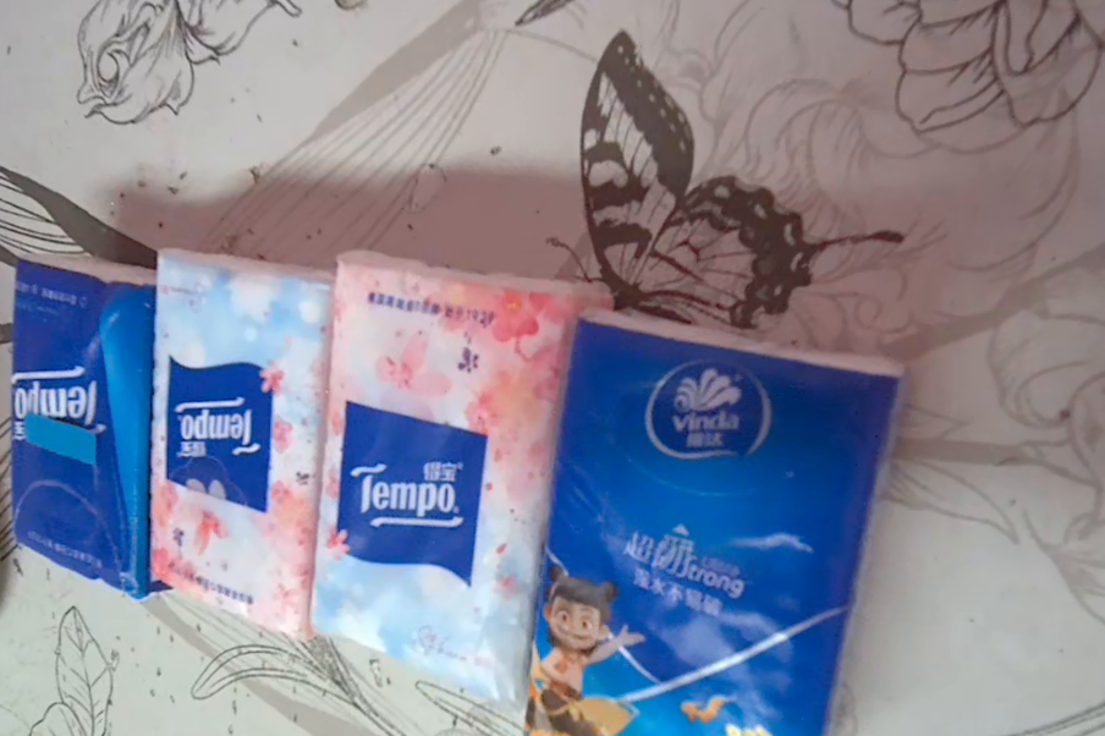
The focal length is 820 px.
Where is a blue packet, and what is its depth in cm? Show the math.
Pixel: (726, 439)
Edge pixels: (547, 553), (850, 608)
Apparent size = sqrt((850 - 547)^2 + (608 - 553)^2) = 308 px
True size ≈ 5.1 cm
Distance = focal length * true size / apparent size = 820 * 5.1 / 308 = 13.6 cm
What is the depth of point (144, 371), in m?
0.196
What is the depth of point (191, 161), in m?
0.218
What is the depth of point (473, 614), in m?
0.156
